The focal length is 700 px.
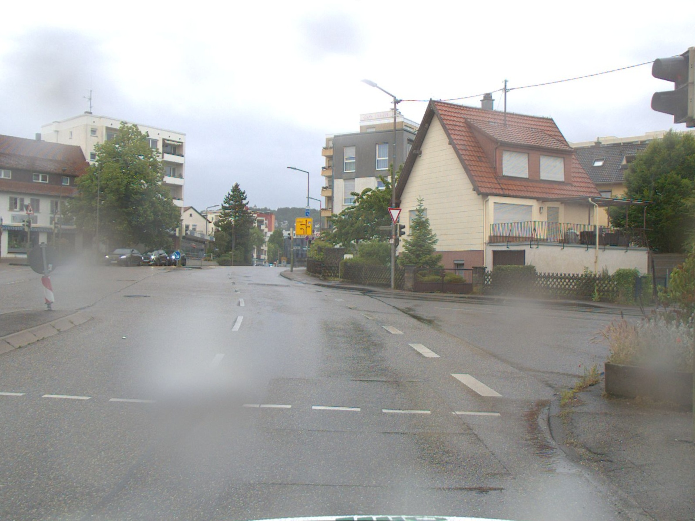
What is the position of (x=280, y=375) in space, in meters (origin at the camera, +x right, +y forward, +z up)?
(-0.84, 8.85, -1.38)

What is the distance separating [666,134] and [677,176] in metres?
3.19

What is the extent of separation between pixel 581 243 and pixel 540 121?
33.4ft

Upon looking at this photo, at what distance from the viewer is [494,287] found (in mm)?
29055

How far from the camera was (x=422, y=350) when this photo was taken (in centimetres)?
1152

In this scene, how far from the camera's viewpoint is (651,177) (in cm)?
3998

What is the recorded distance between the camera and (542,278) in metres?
27.0

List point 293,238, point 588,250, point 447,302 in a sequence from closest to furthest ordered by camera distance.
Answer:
point 447,302 < point 588,250 < point 293,238

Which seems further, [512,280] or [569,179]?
[569,179]

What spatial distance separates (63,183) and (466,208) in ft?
190

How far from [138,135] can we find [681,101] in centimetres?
7284

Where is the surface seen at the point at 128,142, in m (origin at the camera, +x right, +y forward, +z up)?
(-22.94, 73.54, 11.80)

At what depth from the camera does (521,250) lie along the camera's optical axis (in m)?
30.9

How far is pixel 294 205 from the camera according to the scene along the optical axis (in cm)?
6240

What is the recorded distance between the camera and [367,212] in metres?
42.4

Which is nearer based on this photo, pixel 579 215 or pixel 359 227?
pixel 579 215

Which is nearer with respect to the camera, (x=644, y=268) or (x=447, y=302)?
(x=447, y=302)

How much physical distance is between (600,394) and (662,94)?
3.14m

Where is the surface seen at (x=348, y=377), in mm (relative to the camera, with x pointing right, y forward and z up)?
(9, 8845, -1410)

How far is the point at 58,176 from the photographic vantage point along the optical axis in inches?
3044

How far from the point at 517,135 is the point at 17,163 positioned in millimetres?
58655

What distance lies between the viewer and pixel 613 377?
732cm

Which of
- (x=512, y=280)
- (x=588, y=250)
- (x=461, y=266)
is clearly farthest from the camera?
(x=461, y=266)
